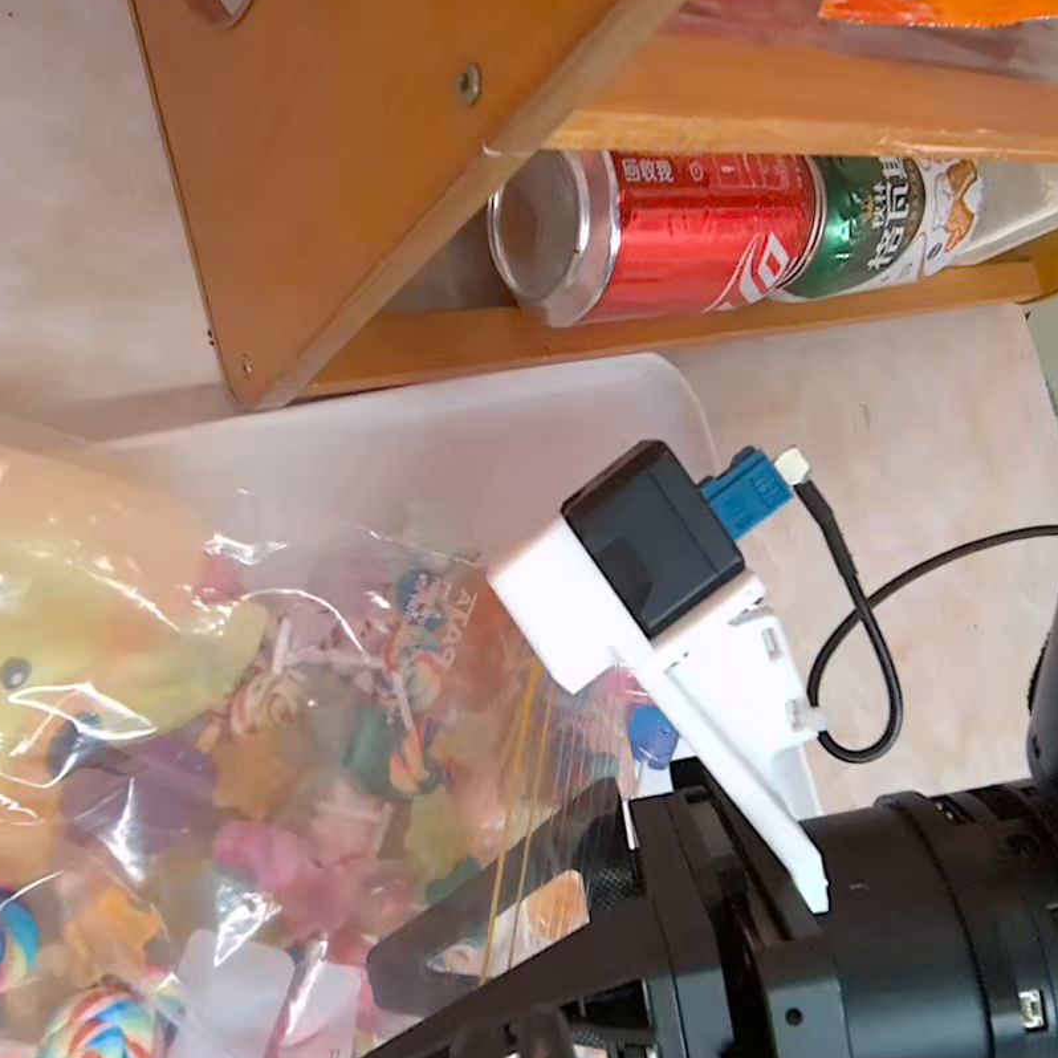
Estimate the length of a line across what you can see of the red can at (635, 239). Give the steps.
Actual size ≈ 12.2 cm
Opposite edges: (489, 239), (817, 239)
Size in the image = 817 - 489 = 328 px
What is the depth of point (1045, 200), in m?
0.418
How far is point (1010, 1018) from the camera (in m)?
0.156
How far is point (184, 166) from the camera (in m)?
0.273
